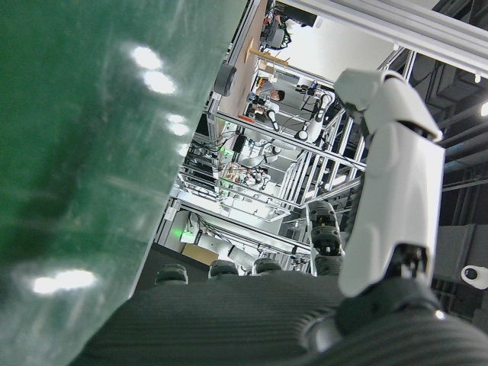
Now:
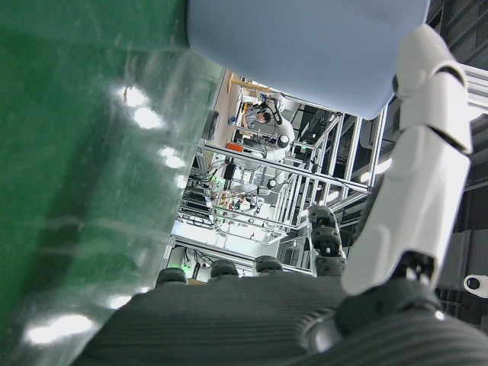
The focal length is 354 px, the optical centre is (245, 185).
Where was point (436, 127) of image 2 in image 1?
moved
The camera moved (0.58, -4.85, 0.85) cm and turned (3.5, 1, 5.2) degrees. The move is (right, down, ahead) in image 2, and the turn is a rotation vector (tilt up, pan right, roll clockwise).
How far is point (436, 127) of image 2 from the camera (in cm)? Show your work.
Same point in image 1: it moved, so can't triangulate
Depth by eye ~ 7.8 cm
